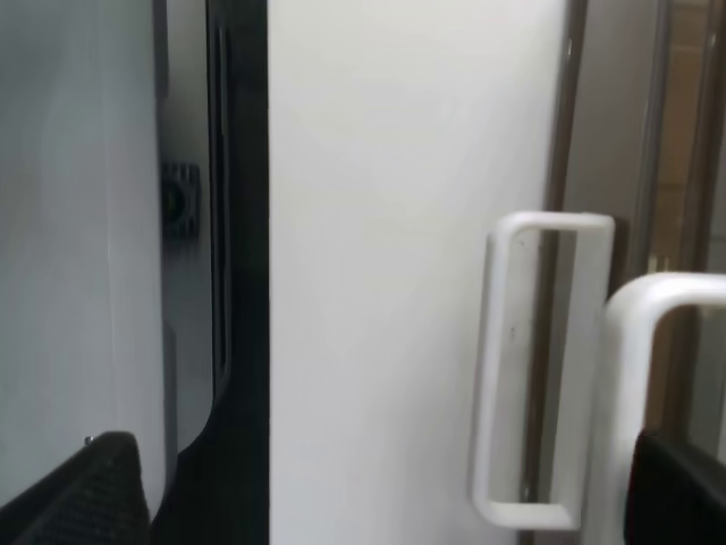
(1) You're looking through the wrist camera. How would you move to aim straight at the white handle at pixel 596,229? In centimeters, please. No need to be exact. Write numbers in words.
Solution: Right seven centimetres, up one centimetre
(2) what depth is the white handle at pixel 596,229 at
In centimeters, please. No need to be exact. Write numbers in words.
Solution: Twenty centimetres
